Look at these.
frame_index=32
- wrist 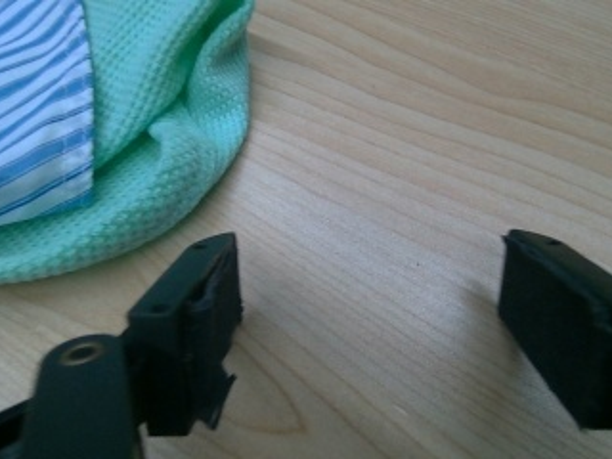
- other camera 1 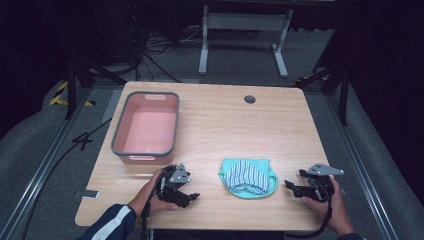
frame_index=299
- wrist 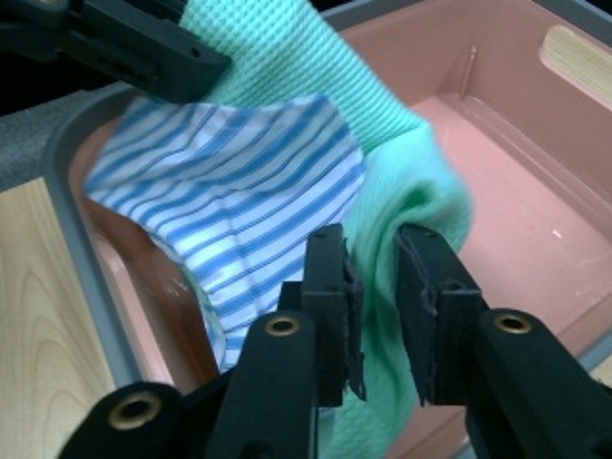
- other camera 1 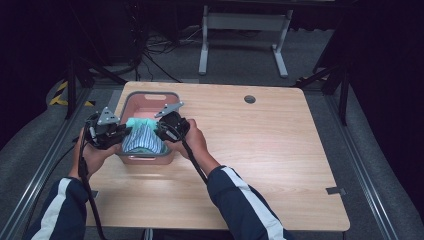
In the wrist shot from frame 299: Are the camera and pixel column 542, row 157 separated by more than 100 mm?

Yes

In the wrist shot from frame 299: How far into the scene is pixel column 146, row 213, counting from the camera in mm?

146 mm

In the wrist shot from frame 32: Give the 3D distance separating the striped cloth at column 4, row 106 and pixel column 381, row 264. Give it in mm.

120 mm

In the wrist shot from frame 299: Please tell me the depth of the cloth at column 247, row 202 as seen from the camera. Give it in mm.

138 mm

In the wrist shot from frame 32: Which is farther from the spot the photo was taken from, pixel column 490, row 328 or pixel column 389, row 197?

Pixel column 389, row 197

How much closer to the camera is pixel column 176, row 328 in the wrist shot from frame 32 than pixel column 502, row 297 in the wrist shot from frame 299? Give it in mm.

151 mm

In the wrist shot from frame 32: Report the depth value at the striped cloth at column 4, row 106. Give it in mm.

129 mm

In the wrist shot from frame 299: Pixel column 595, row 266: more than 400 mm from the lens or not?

No

